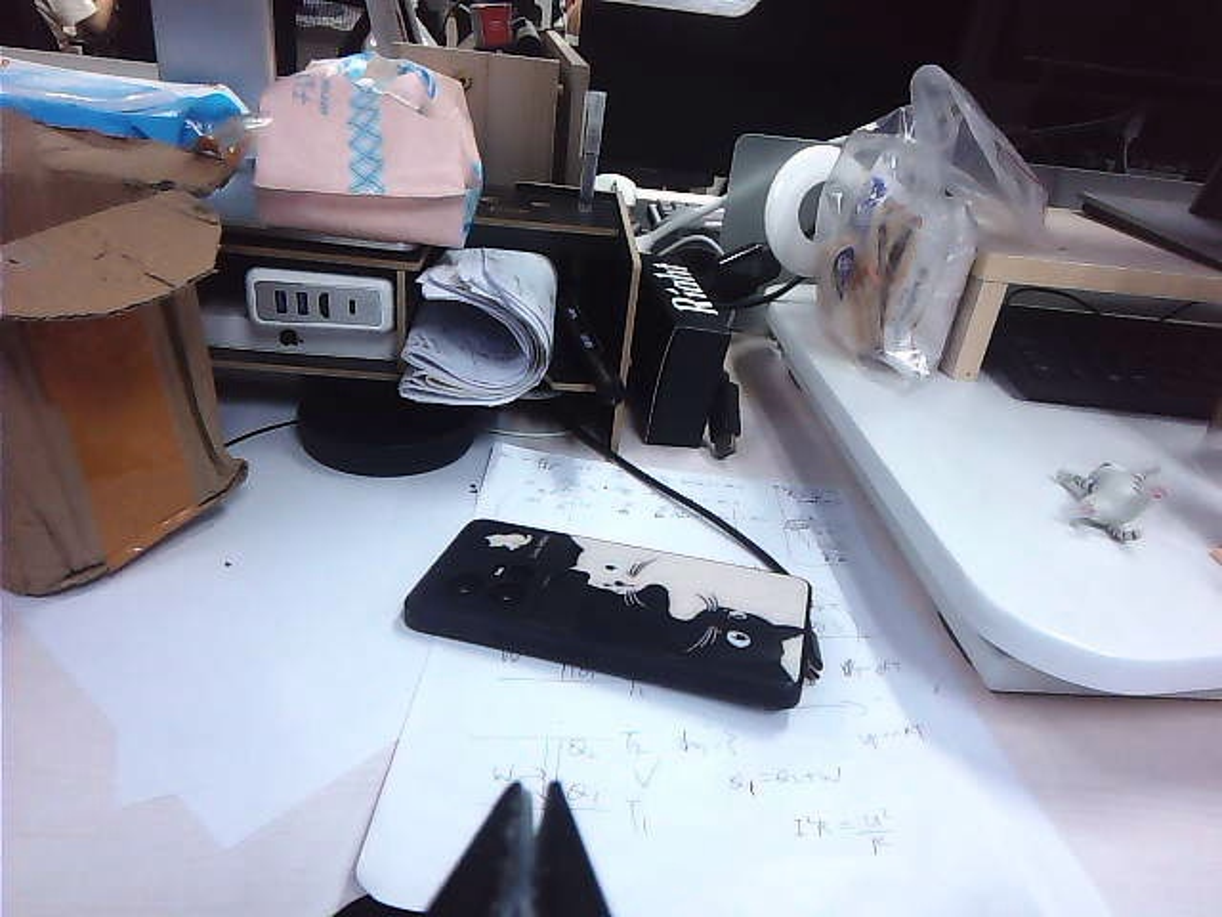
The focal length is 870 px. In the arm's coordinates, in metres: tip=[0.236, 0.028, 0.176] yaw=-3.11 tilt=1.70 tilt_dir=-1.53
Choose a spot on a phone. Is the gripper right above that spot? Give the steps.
Phone: pixel (611, 612)
Going straight down, the gripper lands: below the image
Offset right in the image ≈ 0.015 m
Offset up in the image ≈ 0.237 m
Image right, in the arm's axes = (cos(yaw), sin(yaw)) = (cos(-3.11), sin(-3.11)) = (-1.000, -0.032)
Image up, in the arm's axes = (-sin(yaw), cos(yaw)) = (0.032, -1.000)
Move = offset right * image right + offset up * image up = 0.015 * (-1.000, -0.032) + 0.237 * (0.032, -1.000) = (-0.007, -0.237) m
New position = tip + move = (0.236, 0.028) + (-0.007, -0.237) = (0.229, -0.209) m
Distance to move = sqrt((-0.007)^2 + (-0.237)^2) = 0.237 m
Lined up (within 0.02 m)? 0.237 >= 0.02, so no
